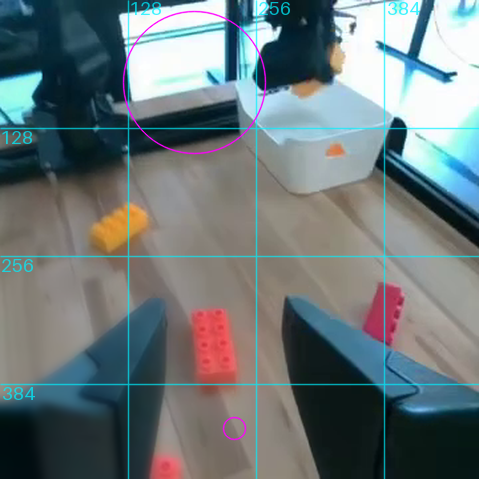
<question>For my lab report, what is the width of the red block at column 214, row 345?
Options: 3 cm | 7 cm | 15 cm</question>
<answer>3 cm</answer>
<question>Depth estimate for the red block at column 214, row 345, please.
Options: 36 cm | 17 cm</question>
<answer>36 cm</answer>
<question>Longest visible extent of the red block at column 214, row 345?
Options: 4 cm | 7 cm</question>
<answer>7 cm</answer>
